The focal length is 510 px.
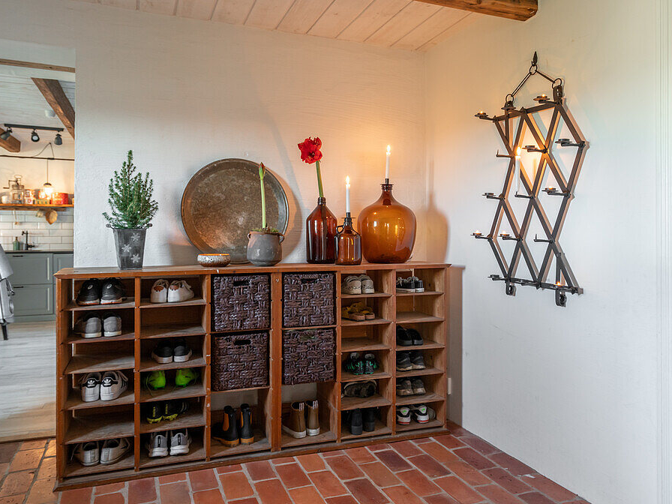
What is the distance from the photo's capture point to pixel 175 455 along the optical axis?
2572 millimetres

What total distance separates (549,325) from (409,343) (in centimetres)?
85

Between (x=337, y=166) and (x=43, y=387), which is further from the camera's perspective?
(x=43, y=387)

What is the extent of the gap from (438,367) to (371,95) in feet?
5.89

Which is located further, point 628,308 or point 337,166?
point 337,166

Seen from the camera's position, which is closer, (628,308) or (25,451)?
(628,308)

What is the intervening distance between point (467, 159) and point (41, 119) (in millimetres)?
4981

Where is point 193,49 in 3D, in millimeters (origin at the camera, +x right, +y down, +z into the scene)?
(-837, -1187, 2925)

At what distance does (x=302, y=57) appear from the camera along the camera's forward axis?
3167 millimetres

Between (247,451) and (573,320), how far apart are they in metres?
1.76

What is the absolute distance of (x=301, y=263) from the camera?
10.4ft

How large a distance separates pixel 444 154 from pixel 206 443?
7.27 feet

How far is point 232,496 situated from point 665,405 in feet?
5.98

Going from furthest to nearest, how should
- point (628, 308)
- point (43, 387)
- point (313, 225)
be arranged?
point (43, 387), point (313, 225), point (628, 308)

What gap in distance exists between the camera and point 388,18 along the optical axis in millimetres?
2927

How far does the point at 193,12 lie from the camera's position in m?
2.82

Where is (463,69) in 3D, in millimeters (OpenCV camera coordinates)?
(771, -1109, 3074)

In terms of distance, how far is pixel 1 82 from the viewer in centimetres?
421

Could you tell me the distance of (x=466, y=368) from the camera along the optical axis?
311cm

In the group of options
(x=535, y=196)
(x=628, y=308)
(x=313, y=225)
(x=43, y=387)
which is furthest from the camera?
(x=43, y=387)

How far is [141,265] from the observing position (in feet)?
8.49

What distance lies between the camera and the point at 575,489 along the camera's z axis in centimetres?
233

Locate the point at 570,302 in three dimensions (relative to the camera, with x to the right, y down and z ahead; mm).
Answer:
(1078, 233, 2356)
